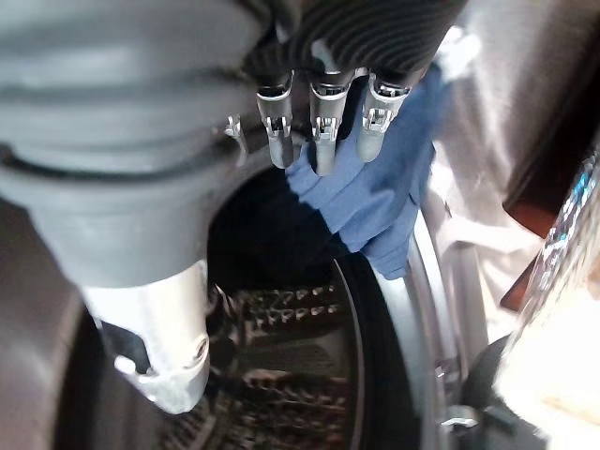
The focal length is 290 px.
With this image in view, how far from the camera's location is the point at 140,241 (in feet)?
0.210

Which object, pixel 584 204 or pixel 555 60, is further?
pixel 555 60

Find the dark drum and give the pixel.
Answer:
(281, 291)

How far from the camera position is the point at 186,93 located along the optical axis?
0.050m

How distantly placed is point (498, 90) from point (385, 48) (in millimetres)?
478

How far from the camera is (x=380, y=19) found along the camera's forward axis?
6.3 centimetres

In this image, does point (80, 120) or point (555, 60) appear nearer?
point (80, 120)

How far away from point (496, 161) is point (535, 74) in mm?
136

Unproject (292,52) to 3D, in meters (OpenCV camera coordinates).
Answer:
(0.001, -0.042, 0.067)

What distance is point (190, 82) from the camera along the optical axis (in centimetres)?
5.0

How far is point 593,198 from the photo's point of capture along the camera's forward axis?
0.163 metres

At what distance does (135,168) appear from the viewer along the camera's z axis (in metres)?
0.055

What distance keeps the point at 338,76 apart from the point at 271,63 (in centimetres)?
5.1

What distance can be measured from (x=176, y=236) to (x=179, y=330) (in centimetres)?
3.0

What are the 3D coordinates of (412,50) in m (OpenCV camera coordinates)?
(0.031, -0.047, 0.073)

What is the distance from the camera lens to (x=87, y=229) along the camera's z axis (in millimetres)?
60

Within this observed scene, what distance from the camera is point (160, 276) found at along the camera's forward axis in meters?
0.072

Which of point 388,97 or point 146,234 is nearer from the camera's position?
point 146,234

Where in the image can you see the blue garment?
(376, 188)
